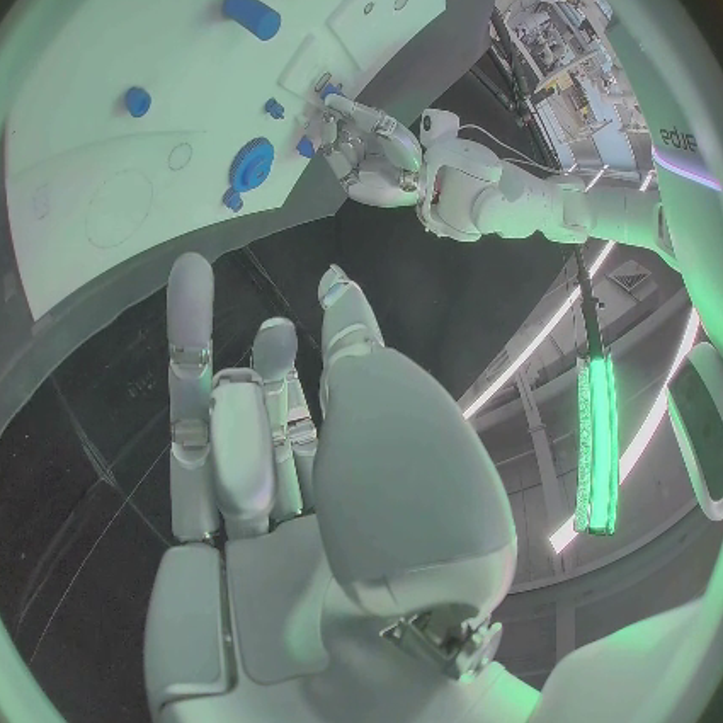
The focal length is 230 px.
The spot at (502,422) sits 104.5 inches from the camera.
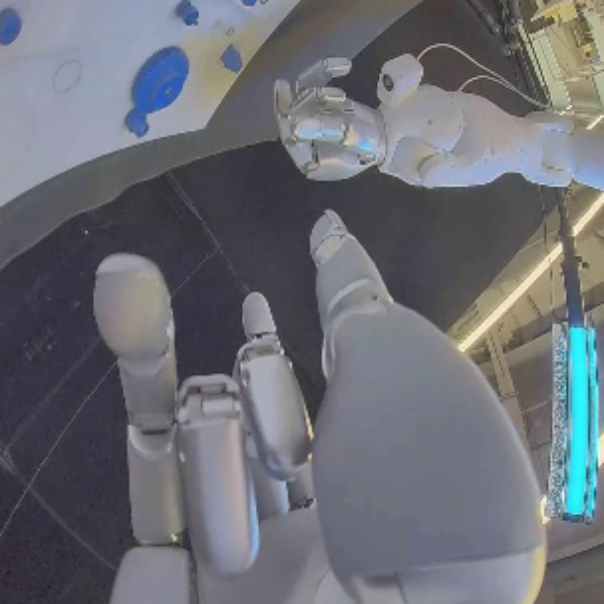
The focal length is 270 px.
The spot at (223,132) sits 18.2 inches from the camera.
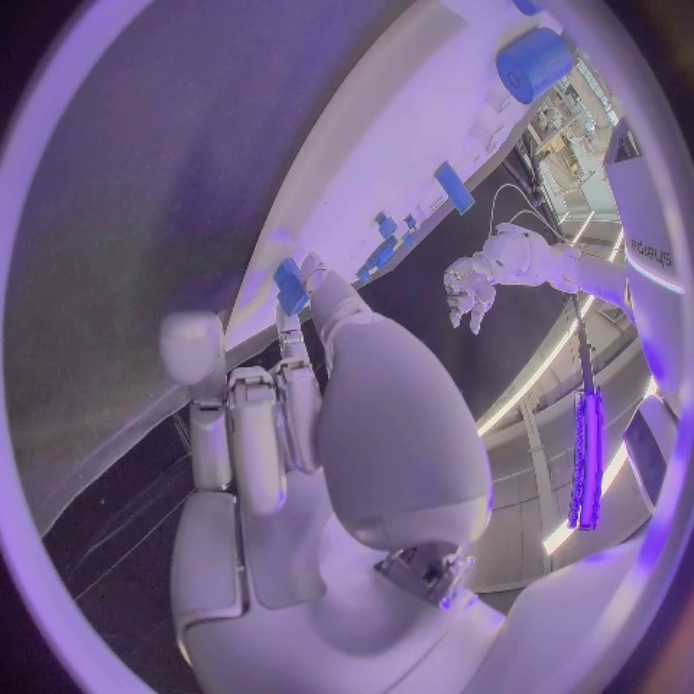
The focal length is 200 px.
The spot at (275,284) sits 5.4 inches from the camera.
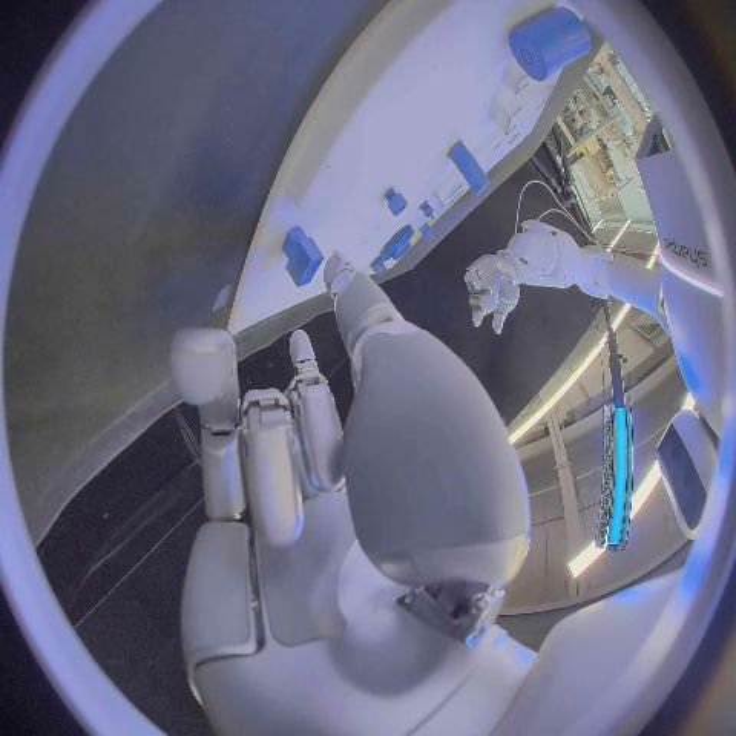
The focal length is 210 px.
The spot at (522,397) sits 44.4 inches from the camera.
